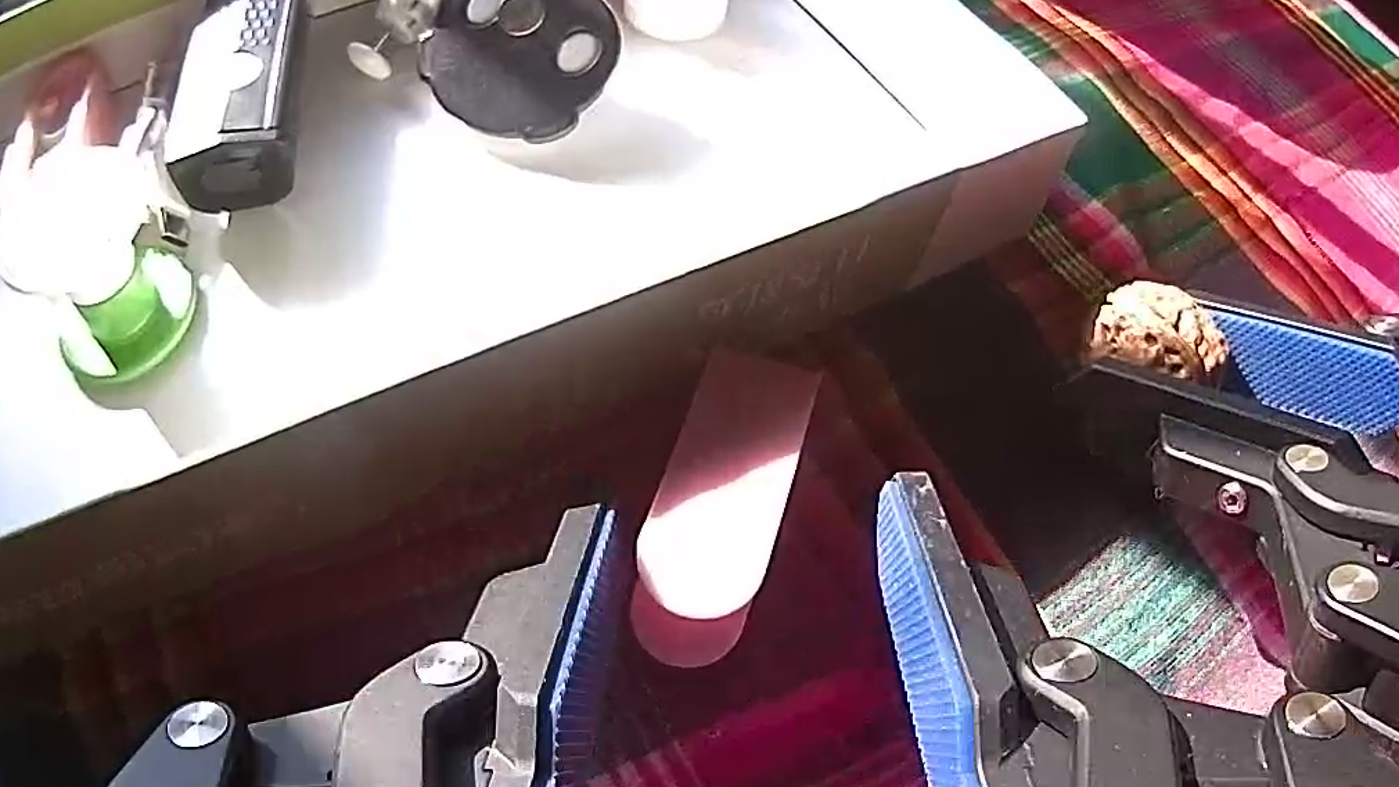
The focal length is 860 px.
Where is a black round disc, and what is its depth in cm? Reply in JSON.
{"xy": [521, 47], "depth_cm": 17.7}
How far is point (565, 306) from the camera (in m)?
0.114
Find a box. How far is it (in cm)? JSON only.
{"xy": [892, 227], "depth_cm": 14.5}
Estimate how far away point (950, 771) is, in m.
0.070
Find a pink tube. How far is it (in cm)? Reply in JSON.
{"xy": [726, 498], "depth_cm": 11.6}
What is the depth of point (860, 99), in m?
0.206
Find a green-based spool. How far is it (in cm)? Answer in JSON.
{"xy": [123, 311], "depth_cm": 12.9}
